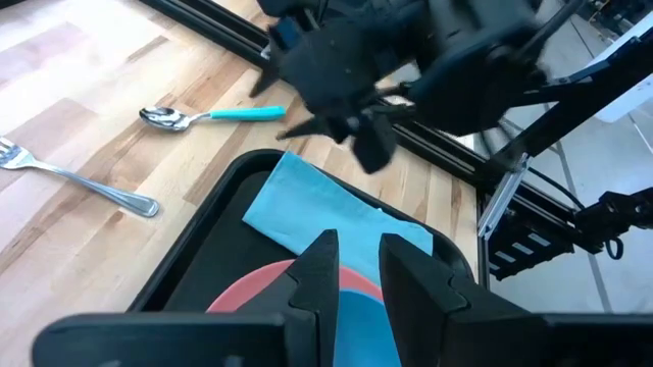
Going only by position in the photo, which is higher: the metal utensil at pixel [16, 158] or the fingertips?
the metal utensil at pixel [16, 158]
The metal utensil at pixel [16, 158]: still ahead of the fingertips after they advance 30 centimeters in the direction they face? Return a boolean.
false
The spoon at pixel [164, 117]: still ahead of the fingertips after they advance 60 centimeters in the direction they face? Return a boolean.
false
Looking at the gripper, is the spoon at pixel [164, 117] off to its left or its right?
left
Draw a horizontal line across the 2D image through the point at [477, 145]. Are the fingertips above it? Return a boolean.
false
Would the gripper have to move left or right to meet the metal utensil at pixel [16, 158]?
left
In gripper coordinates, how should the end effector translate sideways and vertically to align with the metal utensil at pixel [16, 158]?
left 31.4 centimeters; down 2.8 centimeters
